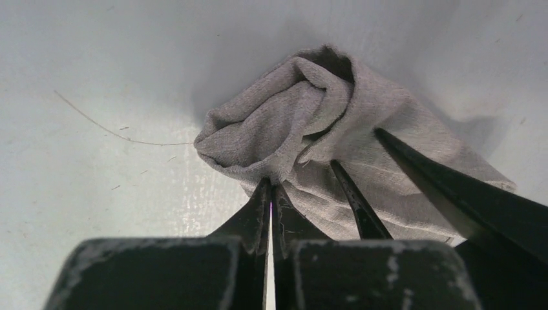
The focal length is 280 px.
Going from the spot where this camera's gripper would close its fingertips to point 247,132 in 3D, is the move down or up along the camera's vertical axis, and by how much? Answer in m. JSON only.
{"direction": "up", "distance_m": 0.029}

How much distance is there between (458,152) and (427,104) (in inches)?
1.52

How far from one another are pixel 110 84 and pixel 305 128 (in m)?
0.09

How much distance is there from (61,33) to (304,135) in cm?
11.1

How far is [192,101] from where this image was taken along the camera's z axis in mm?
135

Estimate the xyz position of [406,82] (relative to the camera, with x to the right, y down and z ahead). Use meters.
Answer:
(0.079, -0.044, 0.166)

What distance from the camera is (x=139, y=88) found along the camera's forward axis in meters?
0.12

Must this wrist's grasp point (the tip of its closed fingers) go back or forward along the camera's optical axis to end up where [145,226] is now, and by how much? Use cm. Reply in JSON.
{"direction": "forward", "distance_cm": 2.8}

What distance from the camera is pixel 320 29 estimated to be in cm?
13.1

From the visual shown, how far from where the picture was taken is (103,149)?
0.449ft

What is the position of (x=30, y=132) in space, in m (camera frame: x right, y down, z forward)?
(-0.108, -0.011, 0.122)

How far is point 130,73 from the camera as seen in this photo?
11.9 cm

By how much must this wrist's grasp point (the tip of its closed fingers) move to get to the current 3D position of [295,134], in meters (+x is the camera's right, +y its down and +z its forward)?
(0.011, -0.028, -0.013)

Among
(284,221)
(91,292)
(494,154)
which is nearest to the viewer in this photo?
(91,292)

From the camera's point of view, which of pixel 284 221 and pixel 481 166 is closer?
pixel 284 221

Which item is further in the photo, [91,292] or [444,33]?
[444,33]

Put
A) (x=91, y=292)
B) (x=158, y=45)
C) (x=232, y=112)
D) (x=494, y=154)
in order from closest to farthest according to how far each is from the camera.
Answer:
(x=91, y=292) < (x=158, y=45) < (x=232, y=112) < (x=494, y=154)

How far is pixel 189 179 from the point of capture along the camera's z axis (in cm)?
16.4

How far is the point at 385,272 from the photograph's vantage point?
1.24 inches

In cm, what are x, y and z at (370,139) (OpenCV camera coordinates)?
(5.7, -1.0, 16.7)

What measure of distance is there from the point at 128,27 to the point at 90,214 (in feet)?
0.36

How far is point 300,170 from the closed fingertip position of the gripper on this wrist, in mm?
24

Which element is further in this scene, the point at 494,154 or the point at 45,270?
the point at 494,154

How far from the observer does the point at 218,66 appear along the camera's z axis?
128mm

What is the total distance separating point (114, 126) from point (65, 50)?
3.7 centimetres

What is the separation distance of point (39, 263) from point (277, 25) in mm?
198

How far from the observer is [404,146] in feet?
0.47
